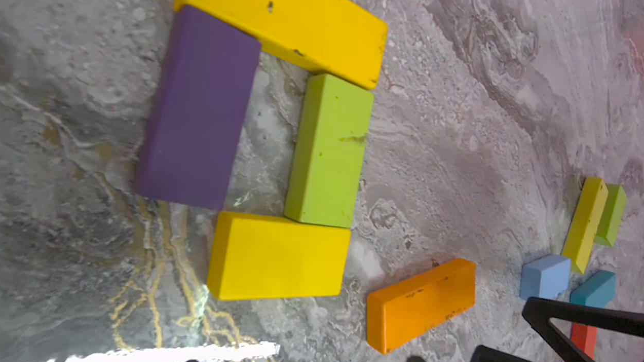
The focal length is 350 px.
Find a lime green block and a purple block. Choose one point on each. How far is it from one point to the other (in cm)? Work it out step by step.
Lime green block: at (327, 165), depth ≈ 15.0 cm
Purple block: at (211, 53), depth ≈ 11.7 cm
Offset across the image ≈ 5.4 cm
Depth offset = 15.0 - 11.7 = 3.3 cm
Straight-line distance = √(offset across the image² + depth offset²) = √(5.4² + 3.3²) = 6.3 cm
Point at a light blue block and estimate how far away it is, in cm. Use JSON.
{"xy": [546, 271], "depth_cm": 29.3}
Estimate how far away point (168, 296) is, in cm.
13.3
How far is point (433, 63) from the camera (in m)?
0.206
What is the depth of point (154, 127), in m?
0.112
